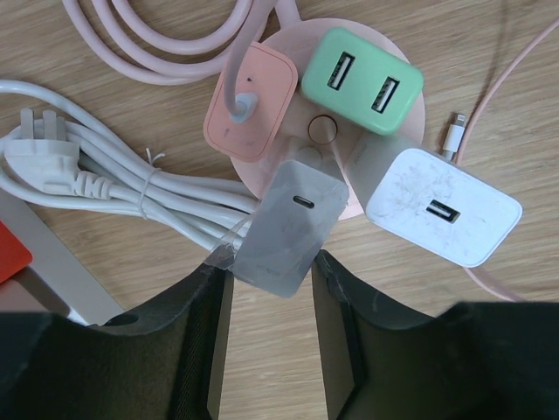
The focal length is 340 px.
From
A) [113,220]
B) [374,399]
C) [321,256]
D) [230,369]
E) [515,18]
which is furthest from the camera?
[230,369]

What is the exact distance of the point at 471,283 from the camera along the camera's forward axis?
0.751 feet

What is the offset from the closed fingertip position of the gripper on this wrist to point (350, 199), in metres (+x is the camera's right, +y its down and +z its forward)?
(0.041, -0.025, 0.037)

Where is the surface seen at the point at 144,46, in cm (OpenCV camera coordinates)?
(-7.5, -9.1, 18.8)

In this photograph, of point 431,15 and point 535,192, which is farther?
point 535,192

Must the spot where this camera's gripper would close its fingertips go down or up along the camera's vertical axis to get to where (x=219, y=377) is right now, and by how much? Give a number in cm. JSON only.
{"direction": "down", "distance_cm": 3.3}

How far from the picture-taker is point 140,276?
9.63 inches

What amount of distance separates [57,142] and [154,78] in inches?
2.40

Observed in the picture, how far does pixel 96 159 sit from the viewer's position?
198 millimetres

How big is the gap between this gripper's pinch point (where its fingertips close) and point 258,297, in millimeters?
105

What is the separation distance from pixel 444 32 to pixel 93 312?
27.3 cm

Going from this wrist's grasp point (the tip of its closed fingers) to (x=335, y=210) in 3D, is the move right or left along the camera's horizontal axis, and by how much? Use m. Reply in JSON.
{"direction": "right", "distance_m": 0.024}

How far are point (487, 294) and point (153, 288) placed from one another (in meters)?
0.234

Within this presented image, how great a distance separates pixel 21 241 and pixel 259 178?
0.154 meters

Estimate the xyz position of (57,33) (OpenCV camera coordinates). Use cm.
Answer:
(-12.4, -9.9, 18.9)

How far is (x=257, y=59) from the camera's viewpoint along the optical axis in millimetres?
123

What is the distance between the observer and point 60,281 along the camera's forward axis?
0.732 ft

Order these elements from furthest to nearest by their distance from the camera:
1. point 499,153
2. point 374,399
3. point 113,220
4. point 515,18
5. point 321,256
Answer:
1. point 113,220
2. point 499,153
3. point 515,18
4. point 321,256
5. point 374,399

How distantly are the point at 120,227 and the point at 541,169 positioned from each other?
26.5 centimetres

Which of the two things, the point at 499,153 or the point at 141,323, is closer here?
the point at 141,323

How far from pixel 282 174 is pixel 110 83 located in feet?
0.447

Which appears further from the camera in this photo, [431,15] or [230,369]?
[230,369]

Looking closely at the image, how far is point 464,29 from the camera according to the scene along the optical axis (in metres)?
0.174

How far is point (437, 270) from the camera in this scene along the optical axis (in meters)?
0.227

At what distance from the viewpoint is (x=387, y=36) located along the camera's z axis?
17.8 cm

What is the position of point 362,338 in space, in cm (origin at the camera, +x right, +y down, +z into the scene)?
(1.5, 2.3, 6.1)

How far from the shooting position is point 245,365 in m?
0.270
